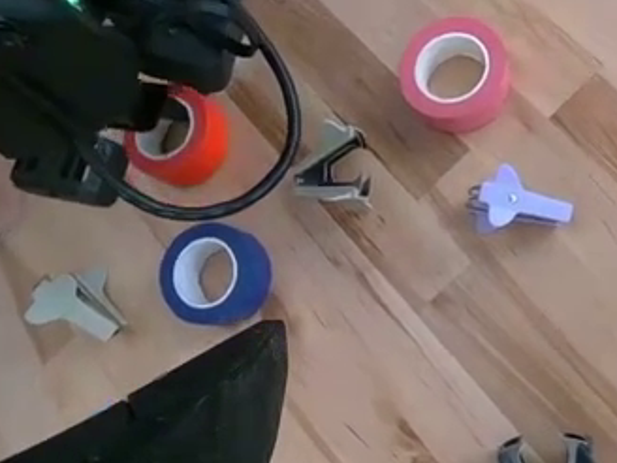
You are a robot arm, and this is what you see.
Hey, which is nearer the camera, point (x=211, y=443) or point (x=253, y=283)?
(A) point (x=253, y=283)
(B) point (x=211, y=443)
-> (B)
Using depth, how far is point (x=316, y=221) from point (x=113, y=110)?
(A) 7.3 centimetres
(B) 14.3 centimetres
-> (B)
the camera and point (x=401, y=40) more than 90 centimetres apart?
(A) No
(B) Yes
-> (A)
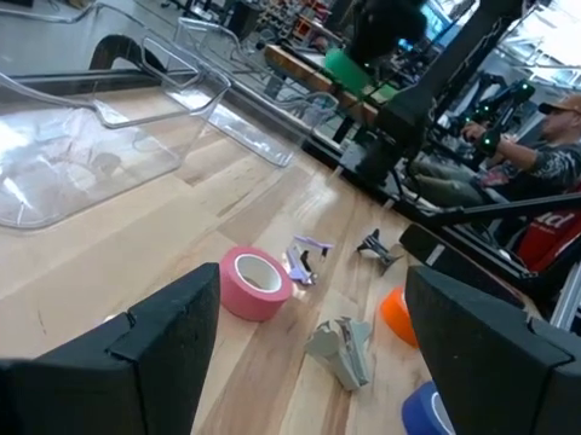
Hey, which is nearer the camera, point (x=292, y=128) or point (x=270, y=286)?
(A) point (x=270, y=286)
(B) point (x=292, y=128)
-> (A)
Using depth, how far is point (x=270, y=286) from point (x=212, y=381)?
(A) 21.2 centimetres
(B) 14.1 centimetres
(C) 9.4 centimetres
-> (C)
the camera and point (x=212, y=381) more than 10 centimetres apart?
(A) Yes
(B) No
-> (A)
